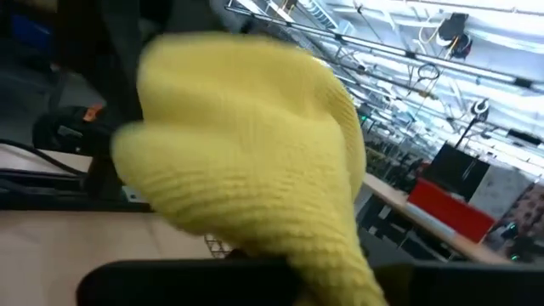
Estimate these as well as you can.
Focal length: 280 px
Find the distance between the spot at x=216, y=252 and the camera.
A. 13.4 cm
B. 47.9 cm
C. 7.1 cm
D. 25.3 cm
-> B
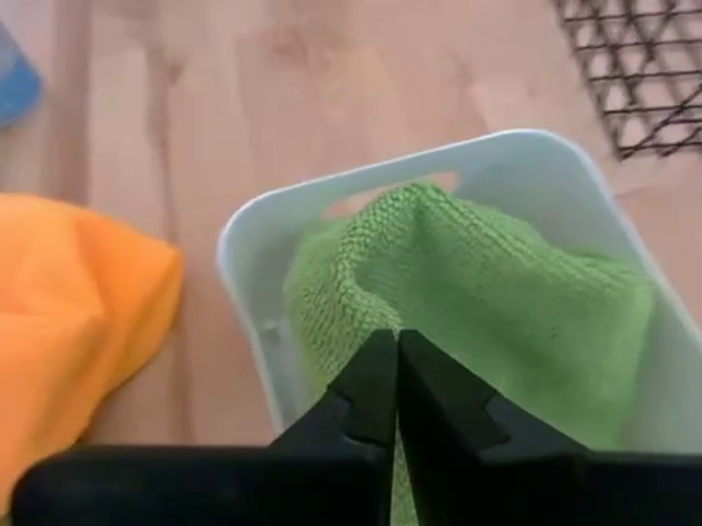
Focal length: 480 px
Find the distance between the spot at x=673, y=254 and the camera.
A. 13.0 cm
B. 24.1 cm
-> B
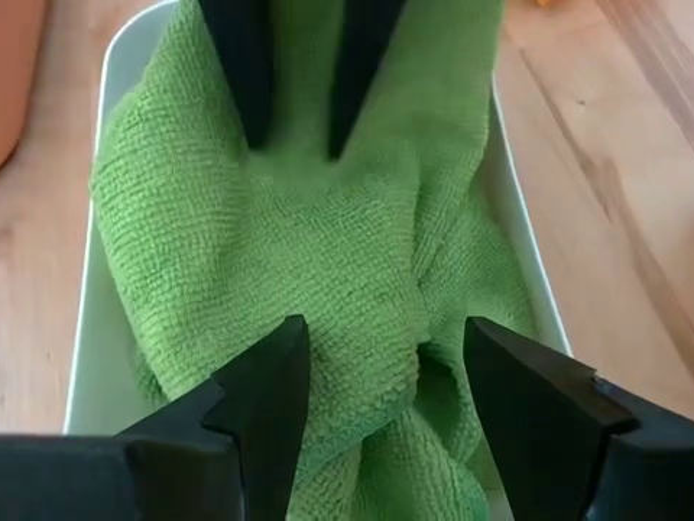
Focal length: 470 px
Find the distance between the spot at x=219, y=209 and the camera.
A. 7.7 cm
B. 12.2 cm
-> B
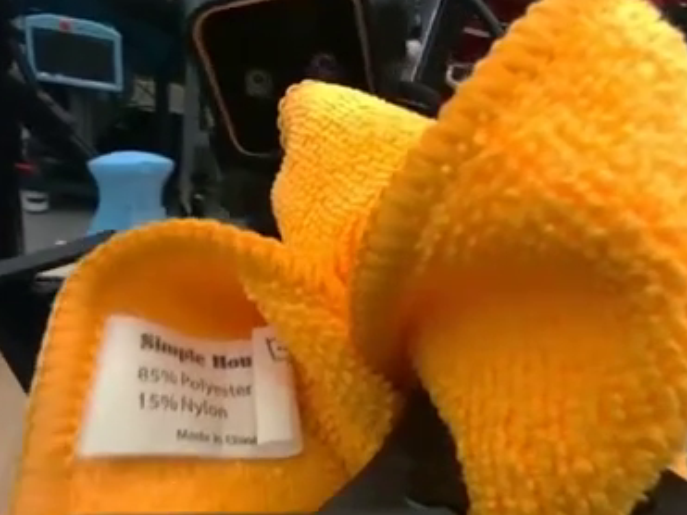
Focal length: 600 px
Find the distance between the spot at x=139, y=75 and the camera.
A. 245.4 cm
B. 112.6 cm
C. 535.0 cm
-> A
